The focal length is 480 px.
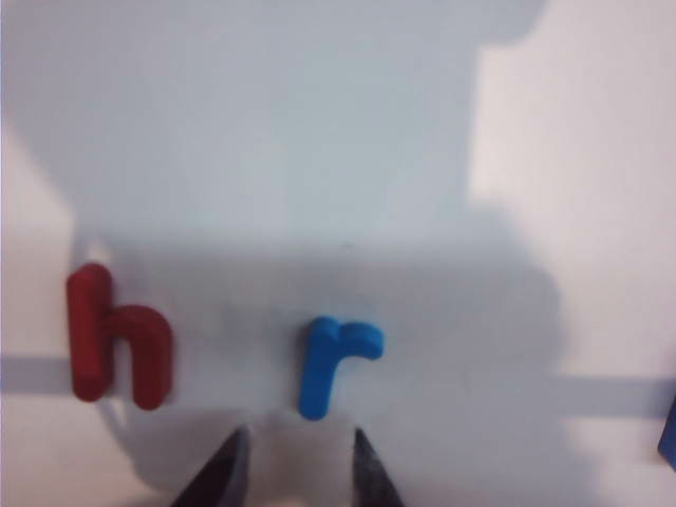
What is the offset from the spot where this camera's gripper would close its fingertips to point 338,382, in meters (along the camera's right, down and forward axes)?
(0.008, -0.007, 0.015)

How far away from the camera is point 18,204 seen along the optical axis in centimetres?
10.1

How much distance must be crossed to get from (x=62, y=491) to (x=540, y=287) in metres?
0.130

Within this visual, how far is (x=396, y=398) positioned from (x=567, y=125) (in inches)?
2.69

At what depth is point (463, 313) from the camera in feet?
0.341

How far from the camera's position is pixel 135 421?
11.8 cm

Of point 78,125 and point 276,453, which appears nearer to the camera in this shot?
point 78,125

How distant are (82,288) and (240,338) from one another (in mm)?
34

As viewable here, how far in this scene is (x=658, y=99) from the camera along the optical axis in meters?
0.088

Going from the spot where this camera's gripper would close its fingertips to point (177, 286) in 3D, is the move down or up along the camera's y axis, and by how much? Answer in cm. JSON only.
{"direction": "up", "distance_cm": 3.0}

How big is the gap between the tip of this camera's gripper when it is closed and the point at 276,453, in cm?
2.7

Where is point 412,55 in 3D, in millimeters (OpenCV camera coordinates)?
(13, -36, 88)

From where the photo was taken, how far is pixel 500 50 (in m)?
0.087

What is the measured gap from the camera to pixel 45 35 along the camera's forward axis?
0.090m

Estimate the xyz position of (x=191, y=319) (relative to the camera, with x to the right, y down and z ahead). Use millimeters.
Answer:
(-34, 15, 108)

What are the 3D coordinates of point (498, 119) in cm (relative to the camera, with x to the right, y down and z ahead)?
(2.9, -2.5, 9.1)

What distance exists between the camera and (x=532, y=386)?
0.357 ft

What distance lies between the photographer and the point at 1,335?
0.367ft

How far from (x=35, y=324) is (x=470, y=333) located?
0.098 m

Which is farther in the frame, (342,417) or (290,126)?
(342,417)

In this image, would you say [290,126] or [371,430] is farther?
[371,430]

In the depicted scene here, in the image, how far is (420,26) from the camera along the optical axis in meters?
0.087

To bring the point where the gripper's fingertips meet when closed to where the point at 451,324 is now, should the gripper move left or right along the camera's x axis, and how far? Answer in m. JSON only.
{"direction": "right", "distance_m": 0.032}

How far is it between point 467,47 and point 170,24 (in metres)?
0.054

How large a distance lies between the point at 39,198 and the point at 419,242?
8.0 cm
